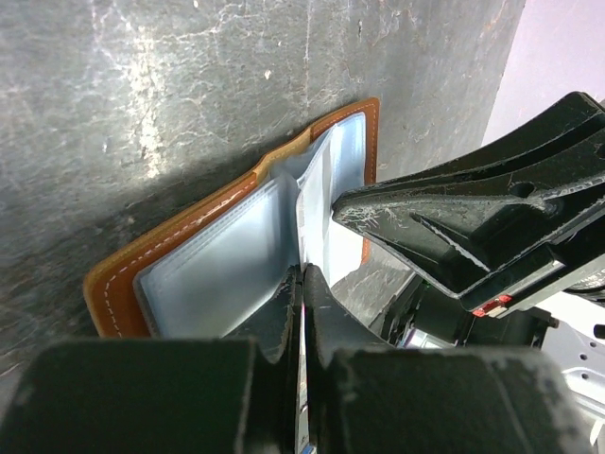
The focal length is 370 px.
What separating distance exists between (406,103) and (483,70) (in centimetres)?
25.5

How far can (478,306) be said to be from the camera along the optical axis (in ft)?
0.604

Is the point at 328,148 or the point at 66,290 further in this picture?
the point at 328,148

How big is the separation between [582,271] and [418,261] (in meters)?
0.071

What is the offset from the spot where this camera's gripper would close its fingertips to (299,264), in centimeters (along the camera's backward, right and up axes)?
(0.1, -0.2, 0.5)

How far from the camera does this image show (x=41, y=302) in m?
0.082

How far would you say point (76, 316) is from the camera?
9.1 cm

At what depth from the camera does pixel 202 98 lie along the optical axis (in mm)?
102

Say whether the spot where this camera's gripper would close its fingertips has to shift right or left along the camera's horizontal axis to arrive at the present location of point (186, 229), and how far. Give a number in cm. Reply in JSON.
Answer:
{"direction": "left", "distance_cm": 3.1}

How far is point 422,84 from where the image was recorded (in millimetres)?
256

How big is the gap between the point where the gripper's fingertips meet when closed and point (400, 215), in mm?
57

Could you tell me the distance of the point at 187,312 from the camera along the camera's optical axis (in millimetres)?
105

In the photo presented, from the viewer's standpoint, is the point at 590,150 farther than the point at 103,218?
Yes

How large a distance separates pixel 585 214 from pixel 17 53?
189mm

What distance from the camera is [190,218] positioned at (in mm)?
104

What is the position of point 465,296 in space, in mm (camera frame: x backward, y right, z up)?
(-191, 81, -35)

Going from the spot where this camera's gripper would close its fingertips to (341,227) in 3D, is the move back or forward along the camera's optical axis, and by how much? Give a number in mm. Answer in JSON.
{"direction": "forward", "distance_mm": 40}

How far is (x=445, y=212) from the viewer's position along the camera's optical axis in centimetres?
17.1

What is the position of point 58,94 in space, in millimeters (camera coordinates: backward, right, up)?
(-72, -49, 26)

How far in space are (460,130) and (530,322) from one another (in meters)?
0.227

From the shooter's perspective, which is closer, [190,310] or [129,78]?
[129,78]

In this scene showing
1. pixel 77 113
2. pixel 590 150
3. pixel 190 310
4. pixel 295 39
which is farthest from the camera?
pixel 590 150

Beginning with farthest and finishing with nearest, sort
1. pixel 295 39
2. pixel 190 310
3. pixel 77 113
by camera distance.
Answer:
pixel 295 39
pixel 190 310
pixel 77 113

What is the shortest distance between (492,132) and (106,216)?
0.669 m

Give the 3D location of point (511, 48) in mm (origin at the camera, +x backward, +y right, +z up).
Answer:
(-575, 320, 282)

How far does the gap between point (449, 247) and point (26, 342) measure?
0.172 meters

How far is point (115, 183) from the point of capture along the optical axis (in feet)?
0.290
